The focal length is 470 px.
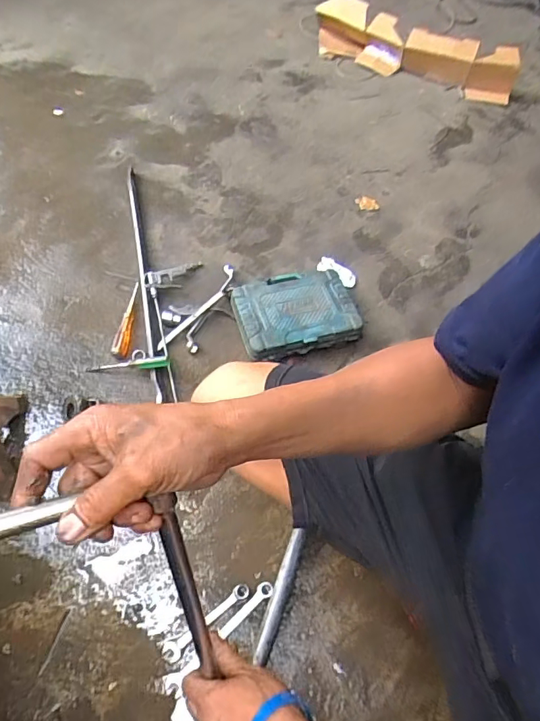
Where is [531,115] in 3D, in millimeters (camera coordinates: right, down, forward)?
(819, -766, 1477)

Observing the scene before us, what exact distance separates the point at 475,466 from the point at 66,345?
789 mm

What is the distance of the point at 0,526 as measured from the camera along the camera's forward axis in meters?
0.288

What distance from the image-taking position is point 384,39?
159.2cm

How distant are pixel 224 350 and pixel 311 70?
1.122m

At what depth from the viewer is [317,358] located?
950 mm

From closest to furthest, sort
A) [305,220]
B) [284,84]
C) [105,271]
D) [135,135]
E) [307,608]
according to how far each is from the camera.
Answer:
[307,608] → [105,271] → [305,220] → [135,135] → [284,84]

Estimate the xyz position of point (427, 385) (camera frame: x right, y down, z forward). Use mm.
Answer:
(130, 21, 388)

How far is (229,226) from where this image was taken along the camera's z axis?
3.759 ft

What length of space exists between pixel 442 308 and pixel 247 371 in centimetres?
61.9

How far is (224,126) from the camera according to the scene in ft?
4.441

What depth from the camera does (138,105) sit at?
1.359 m

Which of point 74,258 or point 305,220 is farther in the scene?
point 305,220

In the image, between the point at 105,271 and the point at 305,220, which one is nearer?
the point at 105,271

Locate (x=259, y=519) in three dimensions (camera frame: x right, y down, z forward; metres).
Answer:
(-0.018, 0.265, 0.785)

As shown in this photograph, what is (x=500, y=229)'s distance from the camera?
119.6 cm

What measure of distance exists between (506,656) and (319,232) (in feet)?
3.192

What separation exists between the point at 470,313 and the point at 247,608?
0.571 metres

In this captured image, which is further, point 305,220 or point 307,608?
point 305,220

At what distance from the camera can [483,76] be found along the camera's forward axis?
1524 mm

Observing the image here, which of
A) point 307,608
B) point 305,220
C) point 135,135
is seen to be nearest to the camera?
point 307,608

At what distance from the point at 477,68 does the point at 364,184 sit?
2.222 feet

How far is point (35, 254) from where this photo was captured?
106.4cm
